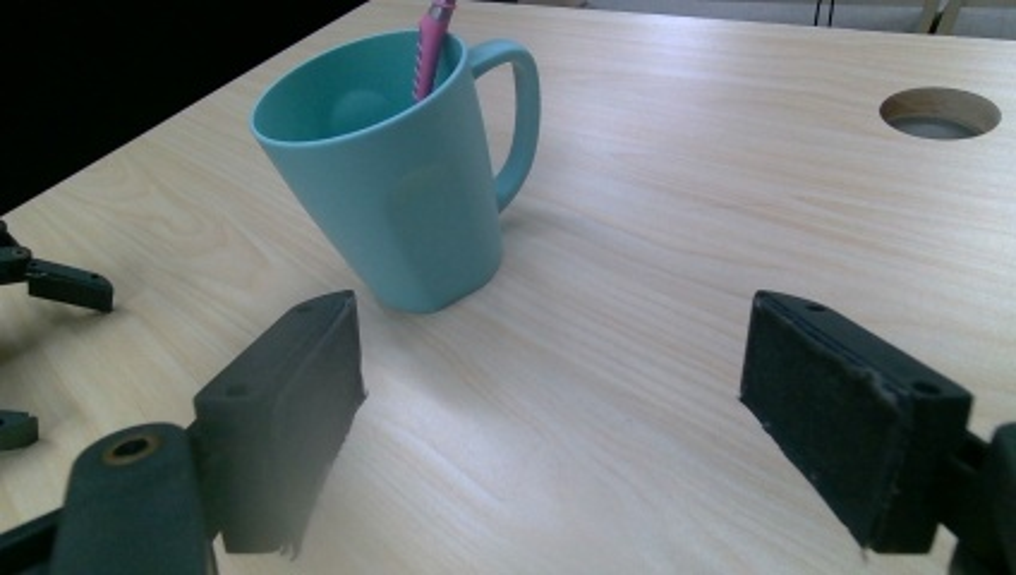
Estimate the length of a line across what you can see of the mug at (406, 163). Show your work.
Physical size ≈ 11.3 cm
Endpoints: (319, 226), (536, 71)
Size in pixels = sqrt((536 - 319)^2 + (226 - 71)^2) = 267 px
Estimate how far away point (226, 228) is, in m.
0.33
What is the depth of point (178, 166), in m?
0.41
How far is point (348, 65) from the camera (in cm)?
23.2
